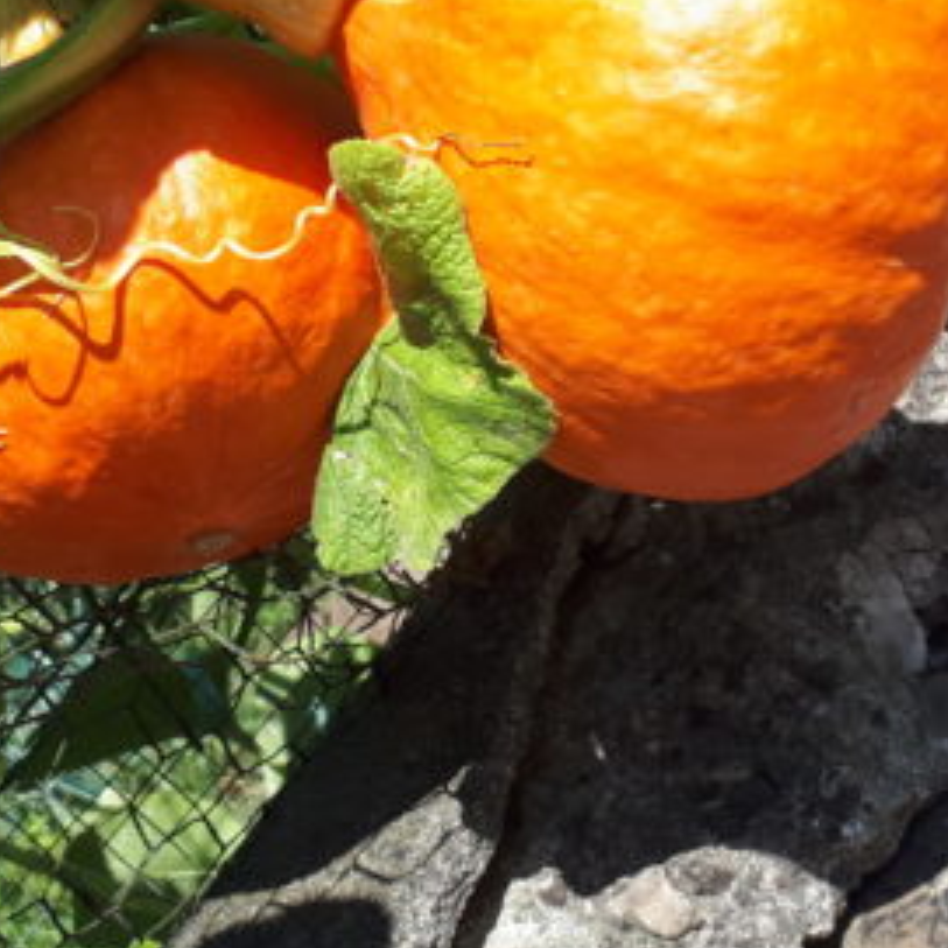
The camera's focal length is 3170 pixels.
Give me the depth of the large orange pumpkin seen at (708,120). Report lengths in centimetres. 80.3
How far would I have to move to get from point (138,127) to the large orange pumpkin seen at (708,120) in a straight line in centimetres? 17.4
Taking 41 cm as the threshold, is the smaller orange pumpkin seen at (124,330) beyond it from the camera? Yes.
